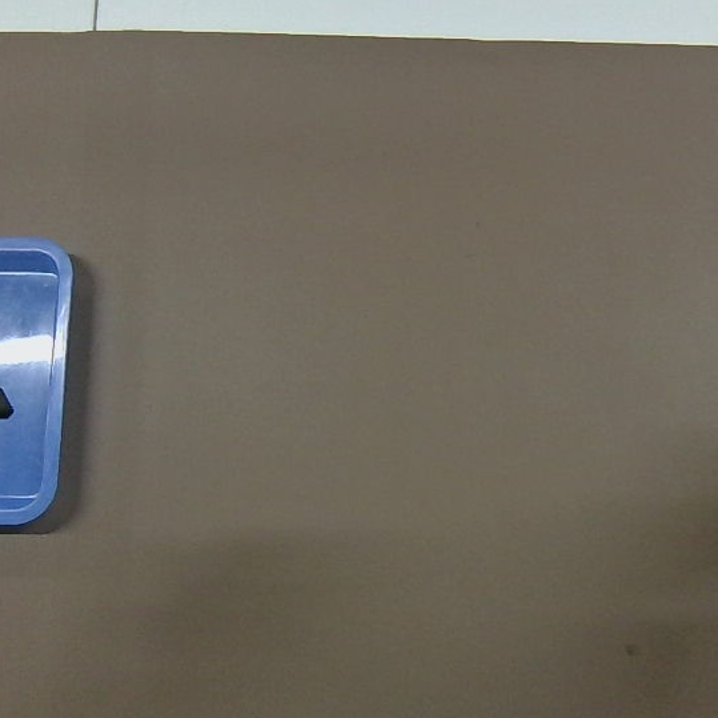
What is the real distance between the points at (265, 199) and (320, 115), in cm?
10.4
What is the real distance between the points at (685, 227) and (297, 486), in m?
0.46
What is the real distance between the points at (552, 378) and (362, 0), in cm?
43.7
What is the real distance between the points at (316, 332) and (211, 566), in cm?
24.3
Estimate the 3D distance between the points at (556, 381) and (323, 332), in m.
0.23
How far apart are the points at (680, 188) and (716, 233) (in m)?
0.06
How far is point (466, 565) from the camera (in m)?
0.86
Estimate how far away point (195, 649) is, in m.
0.85
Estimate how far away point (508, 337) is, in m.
0.89
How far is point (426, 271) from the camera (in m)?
0.90
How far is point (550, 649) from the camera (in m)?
0.85
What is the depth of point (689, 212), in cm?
91.7
